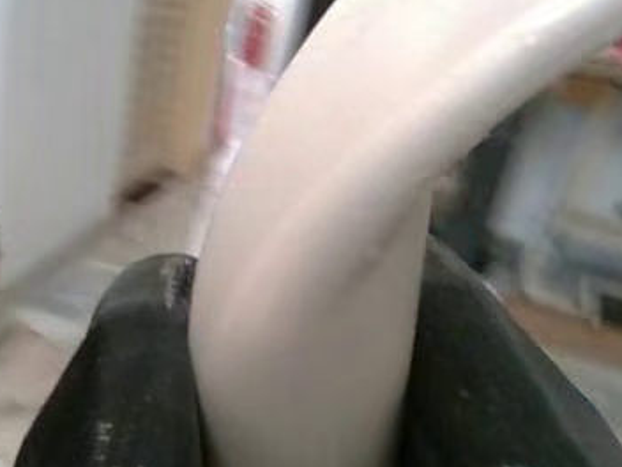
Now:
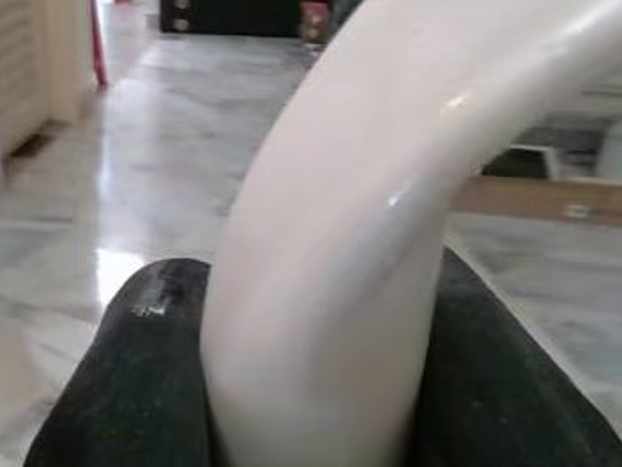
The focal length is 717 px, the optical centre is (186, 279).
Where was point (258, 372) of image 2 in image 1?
moved
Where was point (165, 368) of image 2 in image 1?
on the gripper
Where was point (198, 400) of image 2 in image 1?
on the gripper
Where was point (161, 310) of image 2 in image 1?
on the gripper
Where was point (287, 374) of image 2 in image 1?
moved
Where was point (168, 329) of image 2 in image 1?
on the gripper
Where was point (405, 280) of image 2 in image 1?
on the gripper
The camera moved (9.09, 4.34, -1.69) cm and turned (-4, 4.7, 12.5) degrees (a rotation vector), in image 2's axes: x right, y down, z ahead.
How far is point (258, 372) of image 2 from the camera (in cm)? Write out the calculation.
Match in image 1: it moved, so can't triangulate
Depth: about 5.9 cm
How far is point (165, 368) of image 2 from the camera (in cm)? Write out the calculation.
Match in image 1: it moves with the camera, so can't triangulate
Depth: about 6.5 cm
